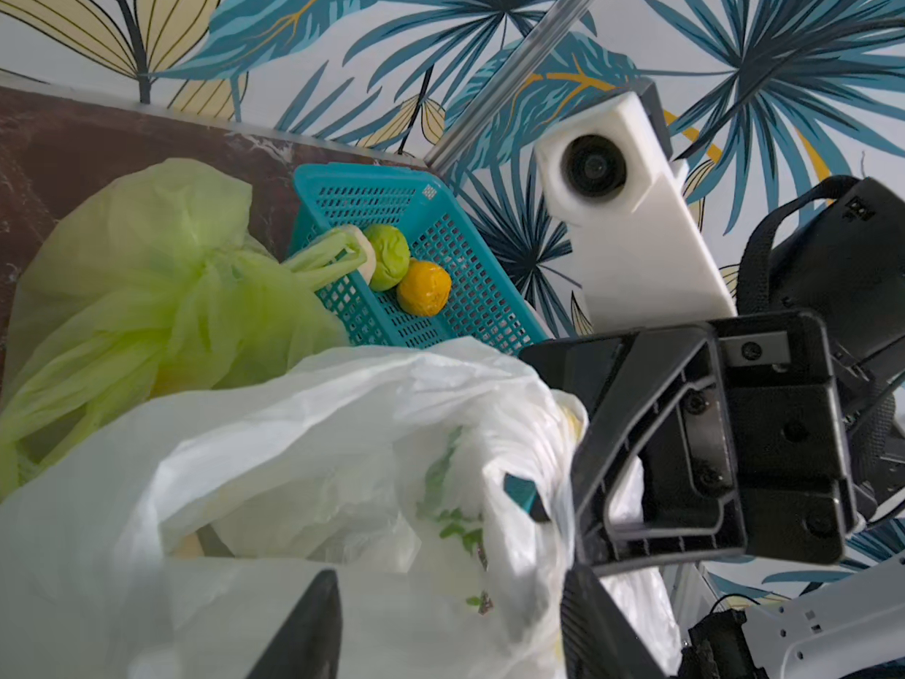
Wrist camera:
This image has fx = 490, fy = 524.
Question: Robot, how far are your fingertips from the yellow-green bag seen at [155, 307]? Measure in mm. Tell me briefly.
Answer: 234mm from the fingertips.

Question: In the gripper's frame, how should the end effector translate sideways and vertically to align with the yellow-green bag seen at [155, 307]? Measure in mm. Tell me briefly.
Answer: Shift 158mm left and 30mm down.

